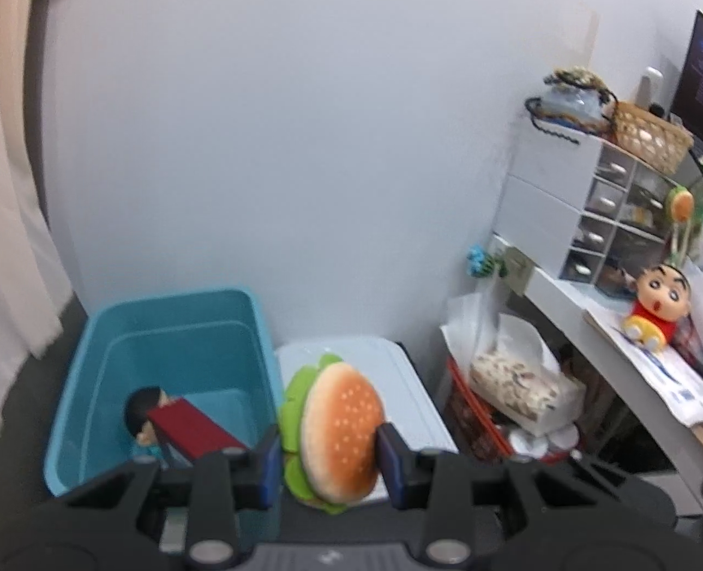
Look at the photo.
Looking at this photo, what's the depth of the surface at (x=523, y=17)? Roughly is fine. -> 17 inches.
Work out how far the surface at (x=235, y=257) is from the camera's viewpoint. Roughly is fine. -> 21 inches.
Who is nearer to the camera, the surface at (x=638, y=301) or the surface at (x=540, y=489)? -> The surface at (x=540, y=489).
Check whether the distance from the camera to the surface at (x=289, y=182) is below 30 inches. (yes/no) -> Yes.
